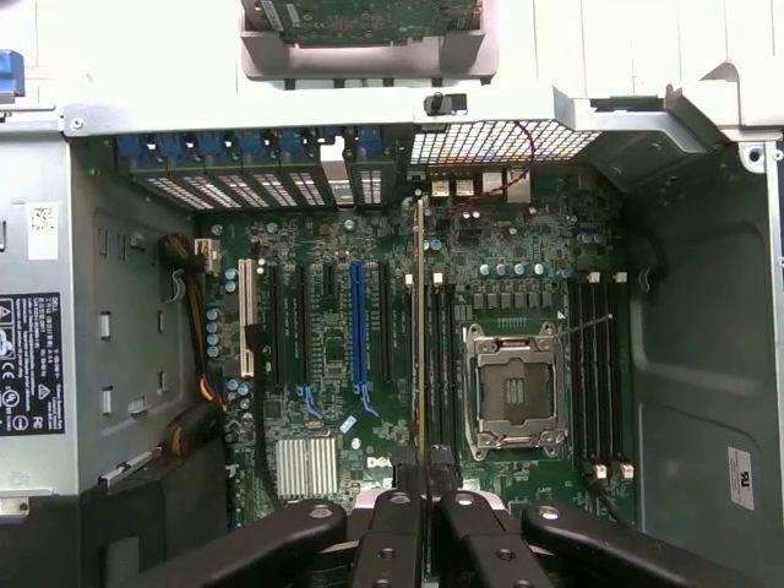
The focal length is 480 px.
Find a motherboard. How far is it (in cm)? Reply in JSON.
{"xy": [521, 336], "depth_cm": 36.3}
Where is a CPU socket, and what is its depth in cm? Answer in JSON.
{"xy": [516, 397], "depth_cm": 36.3}
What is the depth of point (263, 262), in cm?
35.3
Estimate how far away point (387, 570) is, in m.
0.08
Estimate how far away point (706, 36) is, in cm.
39.4
